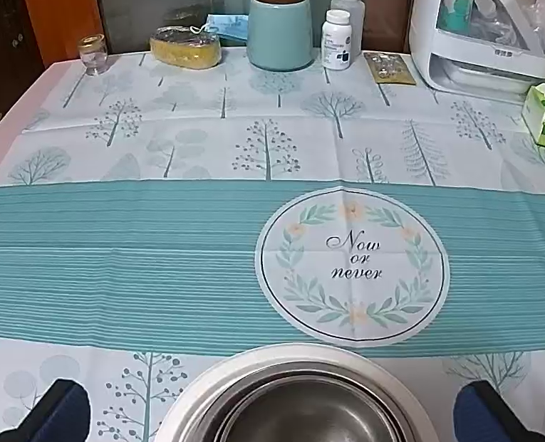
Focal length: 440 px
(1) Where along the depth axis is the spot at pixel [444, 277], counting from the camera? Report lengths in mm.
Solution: around 427 mm
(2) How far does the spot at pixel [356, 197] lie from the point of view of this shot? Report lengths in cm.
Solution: around 50.6 cm
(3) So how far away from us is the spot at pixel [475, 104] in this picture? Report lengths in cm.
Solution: around 66.7 cm
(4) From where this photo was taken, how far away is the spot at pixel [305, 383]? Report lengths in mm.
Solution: around 262 mm
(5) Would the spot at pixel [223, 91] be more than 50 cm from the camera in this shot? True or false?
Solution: true
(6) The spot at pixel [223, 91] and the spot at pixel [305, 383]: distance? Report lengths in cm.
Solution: around 52.2 cm
